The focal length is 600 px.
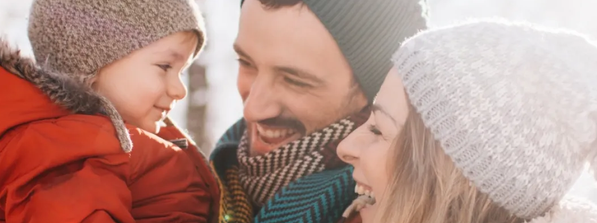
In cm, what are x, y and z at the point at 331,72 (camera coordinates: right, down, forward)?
(12, -14, 217)

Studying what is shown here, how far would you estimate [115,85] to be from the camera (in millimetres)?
2007

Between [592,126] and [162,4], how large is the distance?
1.37 meters

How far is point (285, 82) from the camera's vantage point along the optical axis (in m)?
2.18

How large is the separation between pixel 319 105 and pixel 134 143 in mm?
686

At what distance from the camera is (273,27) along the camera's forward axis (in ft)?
6.97

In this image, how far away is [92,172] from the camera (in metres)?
1.63

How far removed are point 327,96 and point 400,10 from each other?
16.8 inches

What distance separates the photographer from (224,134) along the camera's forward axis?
2.72 metres

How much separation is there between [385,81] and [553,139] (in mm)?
467

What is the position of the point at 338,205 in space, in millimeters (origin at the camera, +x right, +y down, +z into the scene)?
(132, 314, 2018)

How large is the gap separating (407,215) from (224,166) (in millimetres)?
1136

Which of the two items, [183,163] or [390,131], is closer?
[390,131]

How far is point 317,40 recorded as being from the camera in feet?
7.00

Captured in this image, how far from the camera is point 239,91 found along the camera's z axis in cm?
238

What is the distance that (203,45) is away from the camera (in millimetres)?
2316

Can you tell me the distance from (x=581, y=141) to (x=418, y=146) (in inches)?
15.7

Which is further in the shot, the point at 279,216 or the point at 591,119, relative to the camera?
the point at 279,216

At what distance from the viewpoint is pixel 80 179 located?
1589 millimetres

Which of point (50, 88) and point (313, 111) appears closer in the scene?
point (50, 88)

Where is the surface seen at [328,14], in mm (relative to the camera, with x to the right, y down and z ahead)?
(107, -344, 2132)
